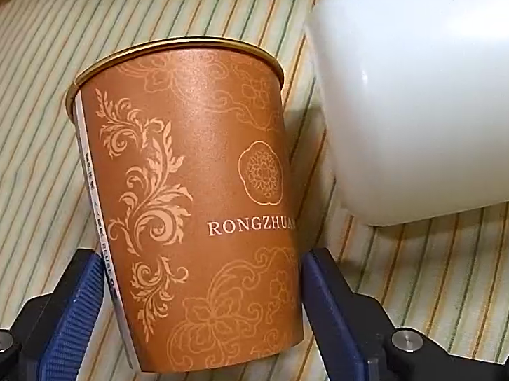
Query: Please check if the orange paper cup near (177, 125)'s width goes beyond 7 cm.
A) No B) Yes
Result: A) No
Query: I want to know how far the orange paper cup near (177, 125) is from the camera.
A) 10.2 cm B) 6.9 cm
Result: A) 10.2 cm
